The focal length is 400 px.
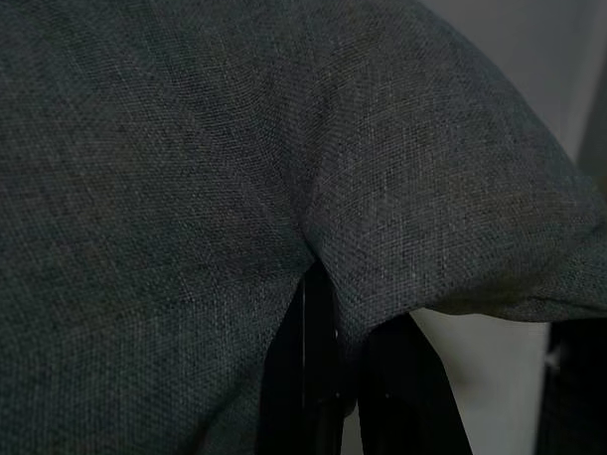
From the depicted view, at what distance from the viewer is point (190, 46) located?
0.338 ft

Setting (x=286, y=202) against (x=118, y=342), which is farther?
(x=286, y=202)

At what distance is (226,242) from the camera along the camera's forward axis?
94mm

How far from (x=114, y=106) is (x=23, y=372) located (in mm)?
56

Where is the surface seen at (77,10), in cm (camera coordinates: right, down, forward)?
(-5.5, -5.3, 9.8)

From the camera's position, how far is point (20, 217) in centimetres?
7.4

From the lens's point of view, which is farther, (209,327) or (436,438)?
(209,327)

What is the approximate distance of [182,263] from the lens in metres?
0.088

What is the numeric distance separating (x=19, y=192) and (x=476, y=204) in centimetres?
8.5

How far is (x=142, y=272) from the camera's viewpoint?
8.3cm

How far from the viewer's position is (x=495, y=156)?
0.262 feet

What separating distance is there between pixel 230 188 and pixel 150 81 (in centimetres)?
3.2

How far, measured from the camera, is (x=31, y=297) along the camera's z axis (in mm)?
71

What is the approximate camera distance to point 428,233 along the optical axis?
72 mm

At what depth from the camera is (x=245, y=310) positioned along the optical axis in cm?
9.0

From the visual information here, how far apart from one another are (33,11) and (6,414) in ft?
0.283

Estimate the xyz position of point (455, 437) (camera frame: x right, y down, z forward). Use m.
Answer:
(0.023, 0.032, 0.061)

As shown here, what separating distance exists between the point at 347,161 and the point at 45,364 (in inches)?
2.60

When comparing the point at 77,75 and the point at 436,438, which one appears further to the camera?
the point at 77,75

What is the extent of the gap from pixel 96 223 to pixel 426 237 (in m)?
0.064

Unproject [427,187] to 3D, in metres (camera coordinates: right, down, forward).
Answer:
(0.023, -0.008, 0.075)
